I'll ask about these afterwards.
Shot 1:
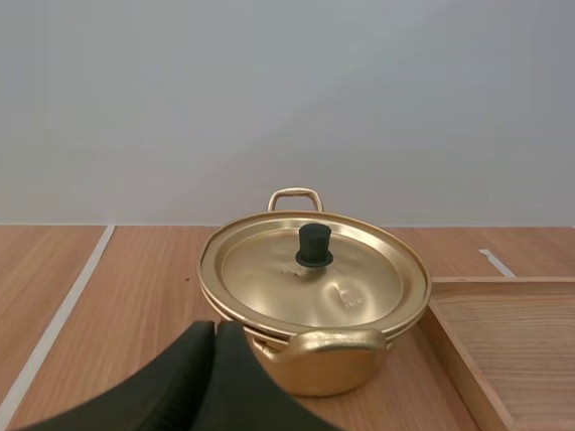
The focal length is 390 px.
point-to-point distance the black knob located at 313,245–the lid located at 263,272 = 1.6 inches
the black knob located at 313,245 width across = 0.8 inches
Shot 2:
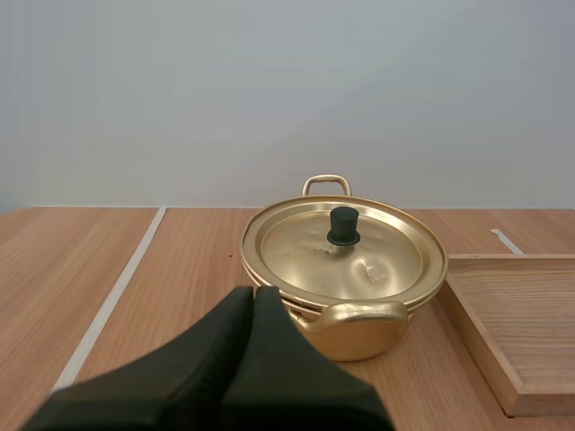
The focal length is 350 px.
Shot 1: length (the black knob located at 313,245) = 1.3 inches
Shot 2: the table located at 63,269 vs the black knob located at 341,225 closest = The black knob
